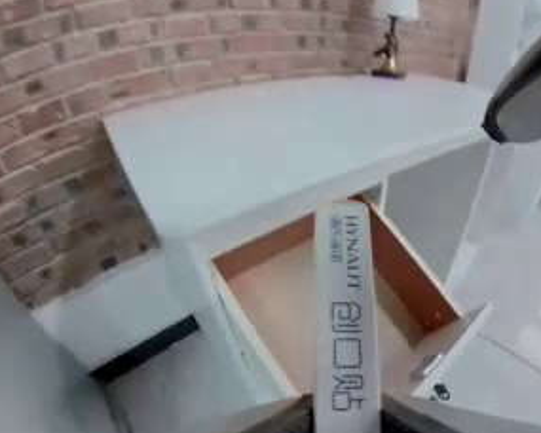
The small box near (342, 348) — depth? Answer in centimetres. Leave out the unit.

8.6

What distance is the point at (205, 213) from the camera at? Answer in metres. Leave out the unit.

0.250

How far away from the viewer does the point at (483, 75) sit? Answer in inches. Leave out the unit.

50.1

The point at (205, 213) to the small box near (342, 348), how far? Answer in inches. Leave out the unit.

7.4

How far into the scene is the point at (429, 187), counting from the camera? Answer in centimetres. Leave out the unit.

91.1

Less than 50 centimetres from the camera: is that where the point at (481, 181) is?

no

